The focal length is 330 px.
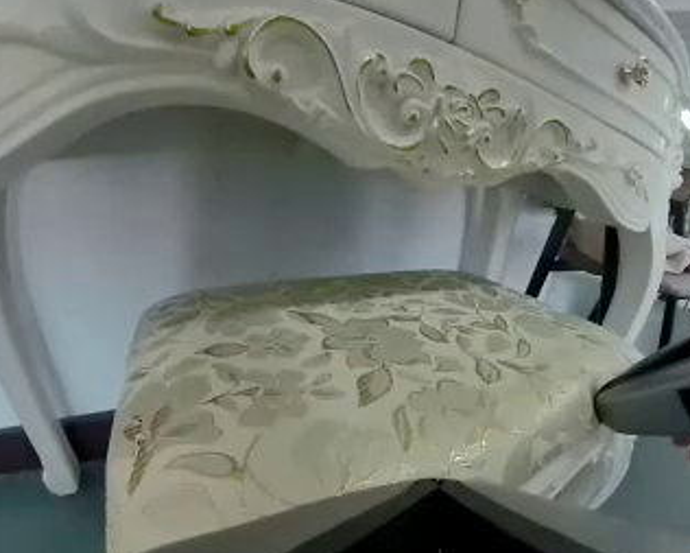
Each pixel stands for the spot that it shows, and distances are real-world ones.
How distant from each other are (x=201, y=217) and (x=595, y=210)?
56.3 cm

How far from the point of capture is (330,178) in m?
0.618

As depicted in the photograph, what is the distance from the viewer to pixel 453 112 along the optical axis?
0.185 meters

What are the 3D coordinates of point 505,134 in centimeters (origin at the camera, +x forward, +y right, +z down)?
(20.8, 10.7, -10.4)

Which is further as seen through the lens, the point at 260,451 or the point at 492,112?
the point at 492,112

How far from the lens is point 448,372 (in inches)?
5.77

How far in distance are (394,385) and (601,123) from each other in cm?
30.5

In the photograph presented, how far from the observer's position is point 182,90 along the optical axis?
13.7cm

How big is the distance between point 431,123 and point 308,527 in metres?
0.199

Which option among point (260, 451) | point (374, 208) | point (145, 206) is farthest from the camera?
point (374, 208)

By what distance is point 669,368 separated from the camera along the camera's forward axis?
0.103 m

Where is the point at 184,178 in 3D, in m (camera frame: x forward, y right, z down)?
(0.522, -0.254, -0.155)

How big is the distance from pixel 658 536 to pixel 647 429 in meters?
0.102

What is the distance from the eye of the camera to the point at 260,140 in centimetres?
54.9

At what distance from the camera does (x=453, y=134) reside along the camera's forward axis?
18.9 centimetres

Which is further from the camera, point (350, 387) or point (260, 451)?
point (350, 387)

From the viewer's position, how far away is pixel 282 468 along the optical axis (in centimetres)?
11.1

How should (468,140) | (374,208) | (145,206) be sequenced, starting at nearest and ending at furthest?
(468,140) → (145,206) → (374,208)

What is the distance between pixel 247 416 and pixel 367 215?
1.887ft

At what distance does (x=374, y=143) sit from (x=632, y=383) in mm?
188

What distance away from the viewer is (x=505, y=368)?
0.153 meters

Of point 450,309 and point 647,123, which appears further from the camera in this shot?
point 647,123

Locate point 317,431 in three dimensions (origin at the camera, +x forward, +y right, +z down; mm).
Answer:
(123, -13, 60)
